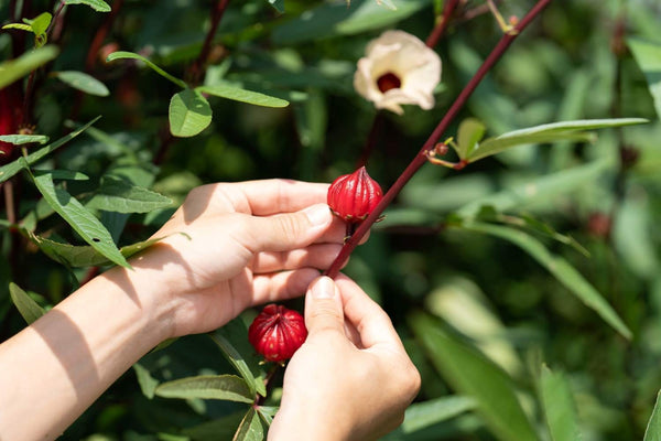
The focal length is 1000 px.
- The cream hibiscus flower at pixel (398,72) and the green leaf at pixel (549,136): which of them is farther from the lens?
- The cream hibiscus flower.
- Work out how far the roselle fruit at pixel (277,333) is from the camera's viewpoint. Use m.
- 0.650 m.
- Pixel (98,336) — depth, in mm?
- 609 mm.
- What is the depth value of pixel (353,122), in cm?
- 104.2 cm.
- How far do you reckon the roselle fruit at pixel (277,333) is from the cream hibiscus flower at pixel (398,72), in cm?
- 25.5 cm.
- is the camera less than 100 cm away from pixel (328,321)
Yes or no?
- Yes.
